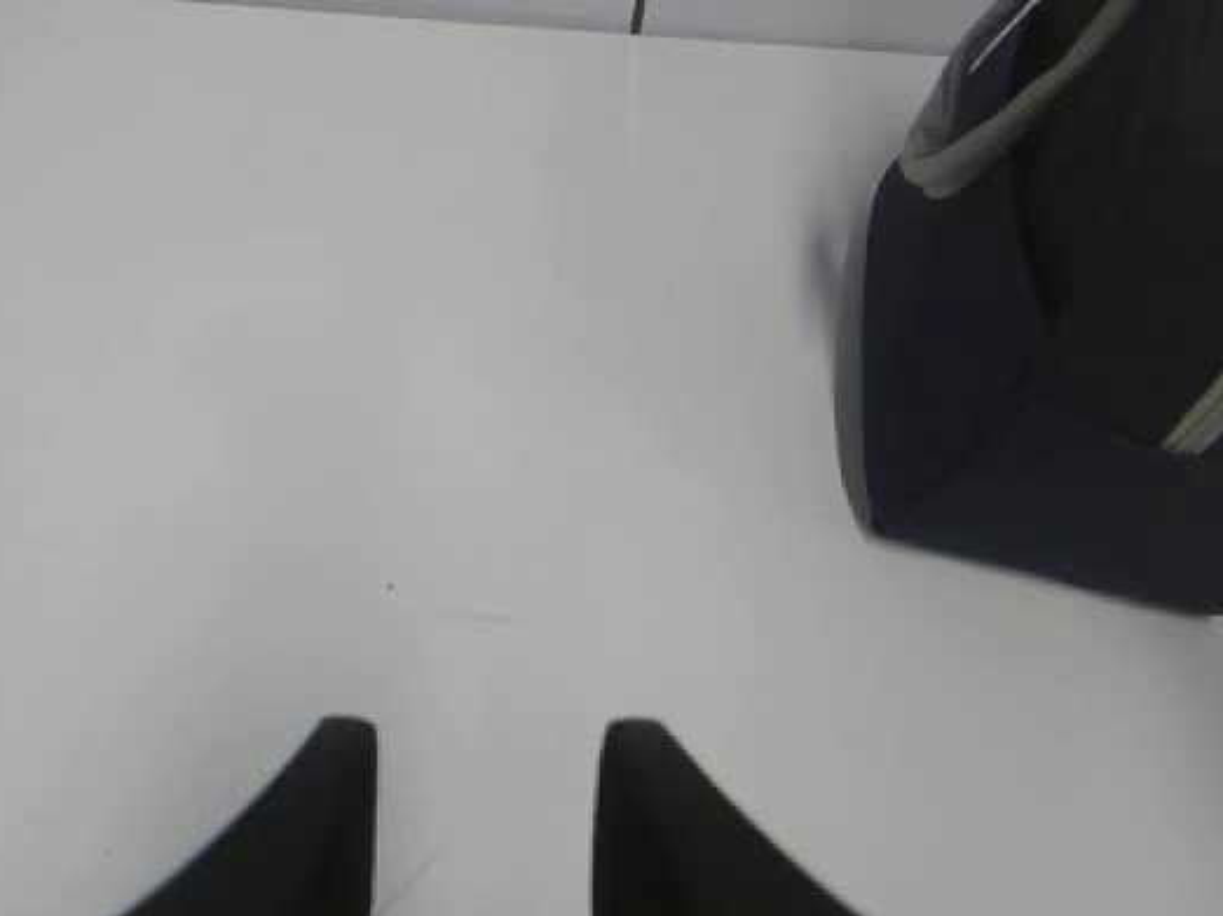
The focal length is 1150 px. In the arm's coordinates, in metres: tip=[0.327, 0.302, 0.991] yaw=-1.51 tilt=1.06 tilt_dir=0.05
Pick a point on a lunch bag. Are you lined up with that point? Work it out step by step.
Lunch bag: at (1060, 352)
Going straight down, the gripper lands: below the picture
Offset right in the picture ≈ 0.189 m
Offset up in the picture ≈ 0.232 m
Picture right, in the arm's axes = (cos(yaw), sin(yaw)) = (cos(-1.51), sin(-1.51)) = (0.061, -0.998)
Picture up, in the arm's axes = (-sin(yaw), cos(yaw)) = (0.998, 0.061)
Move = offset right * picture right + offset up * picture up = 0.189 * (0.061, -0.998) + 0.232 * (0.998, 0.061) = (0.243, -0.174) m
New position = tip + move = (0.327, 0.302) + (0.243, -0.174) = (0.570, 0.128) m
Length of the move = sqrt(0.243^2 + (-0.174)^2) = 0.299 m
Lined up (within 0.02 m)? 0.299 >= 0.02, so no
